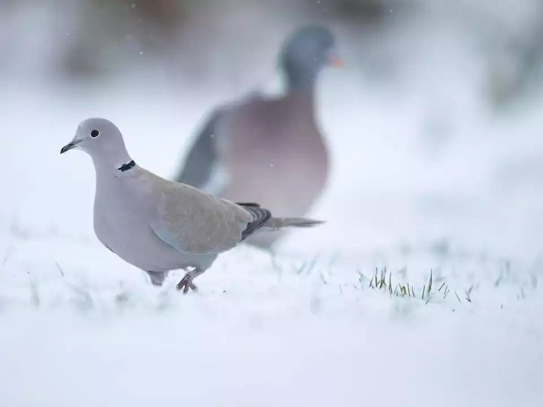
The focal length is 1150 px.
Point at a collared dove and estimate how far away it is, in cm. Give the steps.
Location: (162, 211)
Endpoints: (60, 151), (314, 224)
Apparent span = √((314 − 60)² + (224 − 151)²) = 264 px
Actual span ≈ 30.0 cm
Depth = focal length × actual span / apparent span = 1150 × 30.0 / 264 = 130.7 cm
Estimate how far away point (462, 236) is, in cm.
172.7
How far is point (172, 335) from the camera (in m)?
1.270
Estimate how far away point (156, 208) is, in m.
1.301
